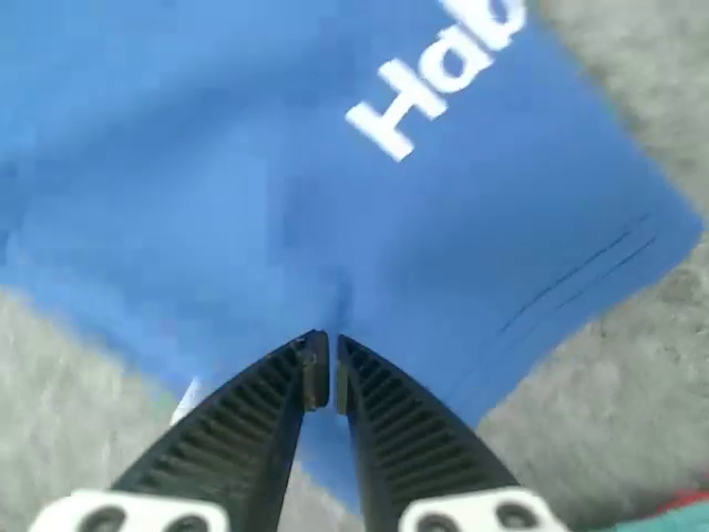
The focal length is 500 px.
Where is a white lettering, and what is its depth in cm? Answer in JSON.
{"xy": [443, 79], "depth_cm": 13.8}
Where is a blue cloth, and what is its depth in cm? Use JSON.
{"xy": [276, 165], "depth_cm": 14.2}
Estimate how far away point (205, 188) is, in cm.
14.3
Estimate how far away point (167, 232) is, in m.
0.148
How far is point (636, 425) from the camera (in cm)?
18.4
